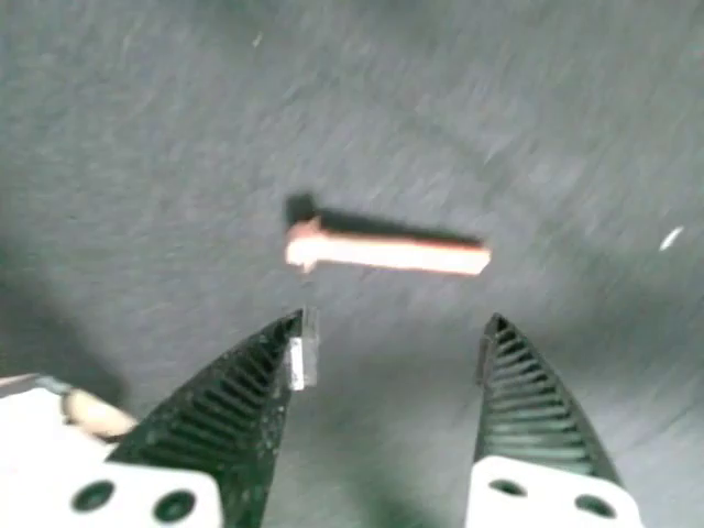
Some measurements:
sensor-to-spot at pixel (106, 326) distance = 227 mm
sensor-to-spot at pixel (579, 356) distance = 206 mm
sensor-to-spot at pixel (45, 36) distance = 163 mm
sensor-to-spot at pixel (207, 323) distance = 218 mm
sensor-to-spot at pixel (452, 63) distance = 153 mm
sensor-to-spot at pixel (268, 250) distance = 194 mm
